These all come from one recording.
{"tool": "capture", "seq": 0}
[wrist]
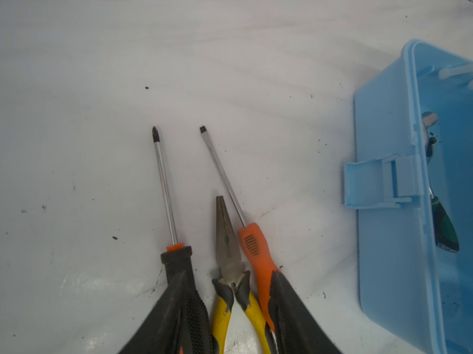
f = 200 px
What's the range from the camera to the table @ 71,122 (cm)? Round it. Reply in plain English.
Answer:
Estimated at 17 cm.
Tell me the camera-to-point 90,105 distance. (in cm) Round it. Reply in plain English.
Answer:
I'd estimate 18 cm.
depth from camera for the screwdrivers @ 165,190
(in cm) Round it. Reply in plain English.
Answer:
It's roughly 18 cm from the lens.
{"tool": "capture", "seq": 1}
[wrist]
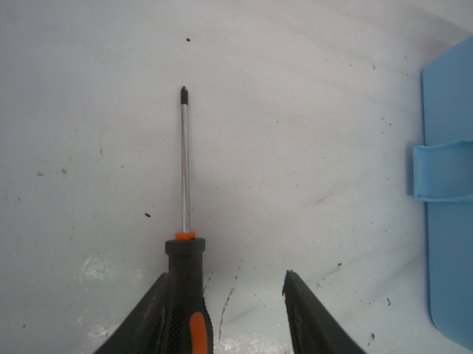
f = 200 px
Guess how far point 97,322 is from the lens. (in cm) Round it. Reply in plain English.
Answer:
Roughly 12 cm from the viewpoint.
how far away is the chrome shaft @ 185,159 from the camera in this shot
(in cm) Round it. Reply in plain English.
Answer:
Depth: 14 cm.
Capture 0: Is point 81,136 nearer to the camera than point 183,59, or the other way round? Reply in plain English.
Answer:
Point 81,136 sits closer.
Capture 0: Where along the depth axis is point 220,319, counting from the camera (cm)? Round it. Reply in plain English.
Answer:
Somewhere near 16 cm.
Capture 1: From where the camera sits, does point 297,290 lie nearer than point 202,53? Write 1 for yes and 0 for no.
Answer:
1
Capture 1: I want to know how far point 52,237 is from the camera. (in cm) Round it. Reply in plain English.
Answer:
Its depth is about 12 cm.
